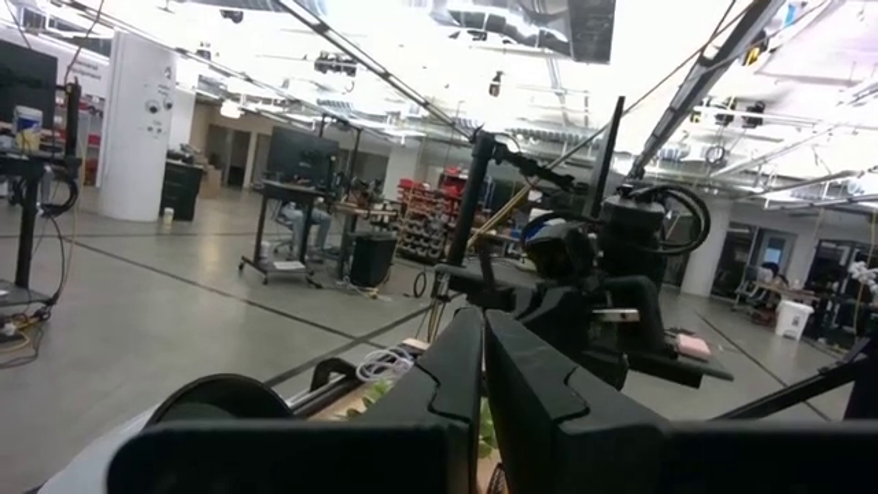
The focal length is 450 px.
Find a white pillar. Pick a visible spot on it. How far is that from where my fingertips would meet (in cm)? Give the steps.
Where the fingertips would meet: pixel (484, 329), depth ~ 11.0 cm
White pillar: pixel (135, 132), depth ~ 410.6 cm
Forward = object depth - fingertip depth = 410.6 - 11.0 = 399.6 cm
Right of the fingertips ~ -288.4 cm
Down from the fingertips ~ -113.5 cm
Straight-line distance = sqrt(forward**2 + right**2 + down**2) = sqrt(399.6**2 + (-288.4)**2 + (-113.5)**2) = 505.7 cm
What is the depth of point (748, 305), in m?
4.877
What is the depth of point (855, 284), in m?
4.513
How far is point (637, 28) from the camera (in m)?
3.335
